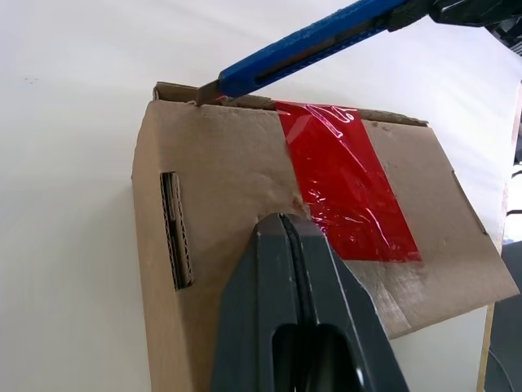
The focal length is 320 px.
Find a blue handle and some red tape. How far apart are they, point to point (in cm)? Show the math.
Blue handle: pixel (250, 73), depth ≈ 10.2 cm
Red tape: pixel (345, 187), depth ≈ 12.4 cm
Difference in the image plane ≈ 5.0 cm
Depth difference = 12.4 - 10.2 = 2.2 cm
Straight-line distance = √(difference in the image plane² + depth difference²) = √(5.0² + 2.2²) = 5.5 cm
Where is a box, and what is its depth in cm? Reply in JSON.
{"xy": [213, 171], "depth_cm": 10.4}
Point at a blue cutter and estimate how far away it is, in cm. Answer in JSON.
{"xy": [354, 24], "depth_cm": 9.1}
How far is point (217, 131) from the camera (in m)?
0.11
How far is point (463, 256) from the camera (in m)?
0.13
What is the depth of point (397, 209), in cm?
13.0
